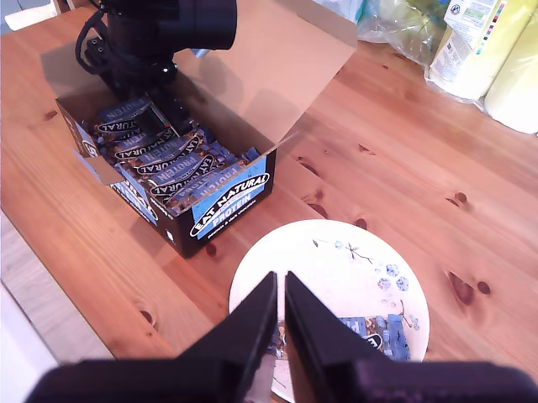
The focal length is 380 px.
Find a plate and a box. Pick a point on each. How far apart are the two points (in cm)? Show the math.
Plate: pixel (350, 269), depth: about 42.4 cm
Box: pixel (249, 91), depth: about 45.0 cm
Difference across the image: about 23.5 cm
Depth difference = 45.0 - 42.4 = 2.6 cm
Total distance = sqrt(difference across the image^2 + depth difference^2) = sqrt(23.5^2 + 2.6^2) = 23.6 cm
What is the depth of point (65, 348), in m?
0.366
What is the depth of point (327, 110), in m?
0.601
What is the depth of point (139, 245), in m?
0.437
